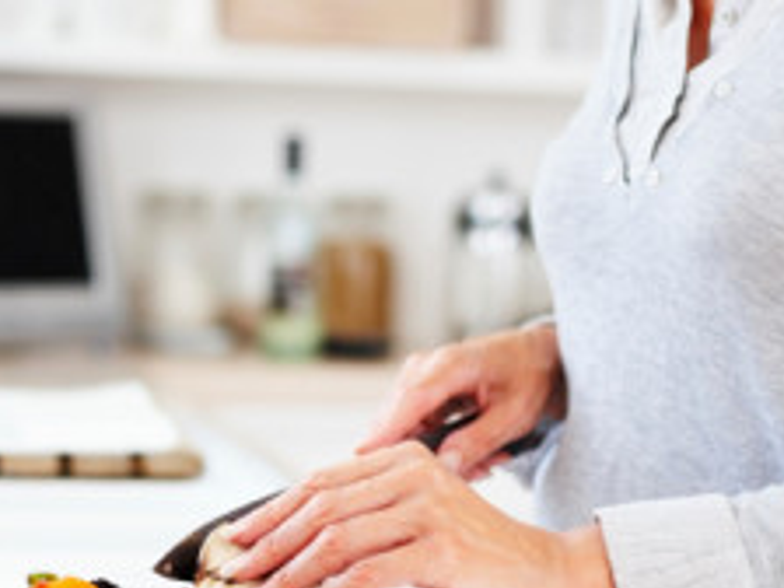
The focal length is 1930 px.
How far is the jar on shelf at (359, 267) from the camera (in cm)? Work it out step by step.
Edges: (354, 195), (354, 358)
True span ~ 26.9 cm
Span in pixels = 358 - 195 = 163 px
Distance from the camera = focal length * true span / span in pixels = 1930 * 26.9 / 163 = 318.5 cm
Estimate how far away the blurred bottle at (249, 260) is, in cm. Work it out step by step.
Edges: (249, 192), (244, 347)
True span ~ 25.9 cm
Span in pixels = sqrt((249 - 244)**2 + (347 - 192)**2) = 155 px
Distance from the camera = focal length * true span / span in pixels = 1930 * 25.9 / 155 = 322.5 cm
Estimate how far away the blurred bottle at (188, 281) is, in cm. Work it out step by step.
Edges: (162, 188), (185, 353)
True span ~ 27.1 cm
Span in pixels = sqrt((185 - 162)**2 + (353 - 188)**2) = 167 px
Distance from the camera = focal length * true span / span in pixels = 1930 * 27.1 / 167 = 313.2 cm
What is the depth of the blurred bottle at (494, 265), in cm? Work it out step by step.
Edges: (494, 170), (518, 325)
True span ~ 26.0 cm
Span in pixels = sqrt((518 - 494)**2 + (325 - 170)**2) = 157 px
Distance from the camera = focal length * true span / span in pixels = 1930 * 26.0 / 157 = 319.6 cm
